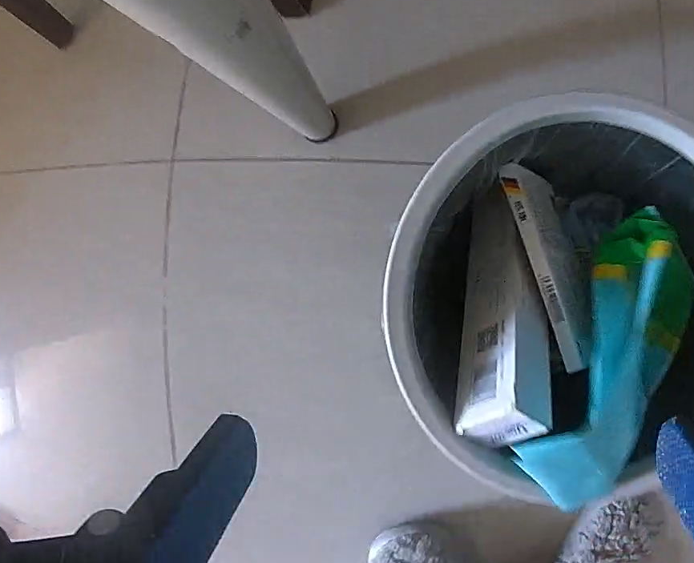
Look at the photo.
Distance of the surface at (601, 52) from the lens? [inches] -> 19.0
Checking: how far is the surface at (693, 268) from my camera right now? [inches] -> 11.6
How far from the camera would you say the surface at (167, 356) is? [inches] -> 23.4
is the surface at (684, 161) nearer to camera compared to the surface at (321, 74) -> Yep.
Can you tell how far the surface at (321, 166) is from the camera? [inches] -> 21.5
I'd like the distance from the camera to the surface at (466, 499). [inches] -> 21.3
How far is the surface at (321, 166) away from the surface at (466, 499)? [inches] -> 16.9
